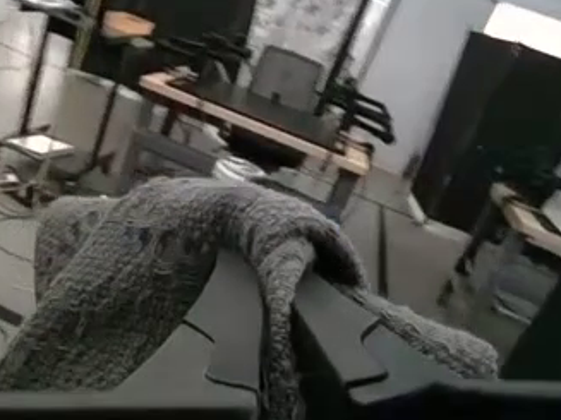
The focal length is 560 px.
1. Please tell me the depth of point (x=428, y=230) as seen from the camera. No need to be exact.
Approx. 529 cm.
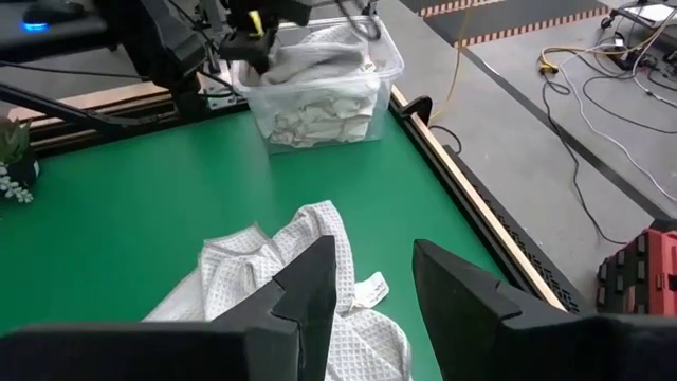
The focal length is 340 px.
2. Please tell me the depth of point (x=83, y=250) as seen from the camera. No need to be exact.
Approx. 50 cm.
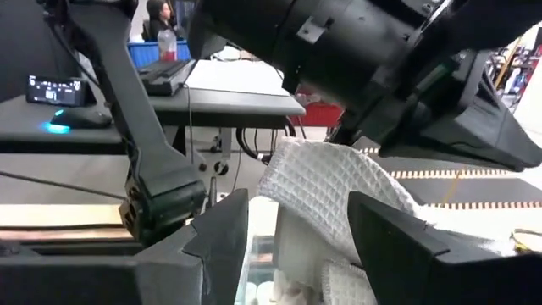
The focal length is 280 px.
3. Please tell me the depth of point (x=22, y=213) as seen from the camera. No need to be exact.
Approx. 44 cm.
